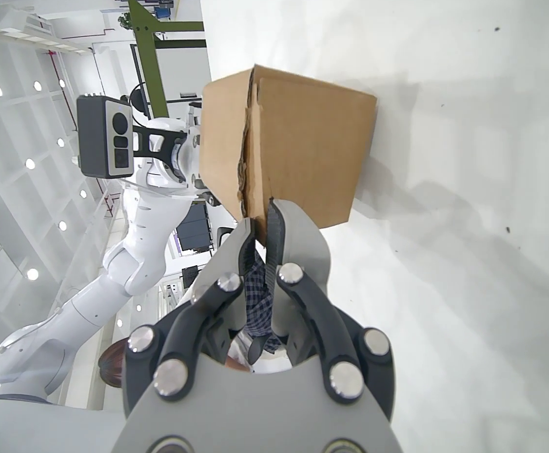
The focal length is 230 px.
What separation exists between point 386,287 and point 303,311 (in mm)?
121

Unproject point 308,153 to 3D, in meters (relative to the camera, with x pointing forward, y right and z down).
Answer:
(0.120, 0.017, -0.038)

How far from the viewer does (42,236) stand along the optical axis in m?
4.254

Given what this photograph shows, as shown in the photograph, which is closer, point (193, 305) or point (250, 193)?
point (193, 305)

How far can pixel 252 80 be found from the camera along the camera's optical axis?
97 millimetres

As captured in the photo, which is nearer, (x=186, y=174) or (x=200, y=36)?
(x=186, y=174)

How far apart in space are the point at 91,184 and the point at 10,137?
229.1 centimetres

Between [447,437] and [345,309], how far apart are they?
116 mm

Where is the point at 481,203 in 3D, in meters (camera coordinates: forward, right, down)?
(0.096, 0.088, -0.010)

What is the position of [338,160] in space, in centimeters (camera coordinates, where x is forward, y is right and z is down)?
(13.2, 3.5, -3.8)

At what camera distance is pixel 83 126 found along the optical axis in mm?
167

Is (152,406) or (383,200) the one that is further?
(383,200)

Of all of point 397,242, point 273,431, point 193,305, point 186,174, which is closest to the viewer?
point 273,431

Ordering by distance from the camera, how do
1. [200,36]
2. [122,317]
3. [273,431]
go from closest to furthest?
[273,431]
[200,36]
[122,317]

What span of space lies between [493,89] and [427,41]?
3.8 cm

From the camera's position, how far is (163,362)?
5.8cm

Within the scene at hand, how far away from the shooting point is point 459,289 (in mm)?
116

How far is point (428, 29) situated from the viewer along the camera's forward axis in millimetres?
94

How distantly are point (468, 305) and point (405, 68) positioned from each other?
122 millimetres

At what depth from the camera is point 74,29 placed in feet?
14.622

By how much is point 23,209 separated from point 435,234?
6129 mm

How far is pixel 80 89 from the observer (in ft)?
17.223

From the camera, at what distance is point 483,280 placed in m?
0.103
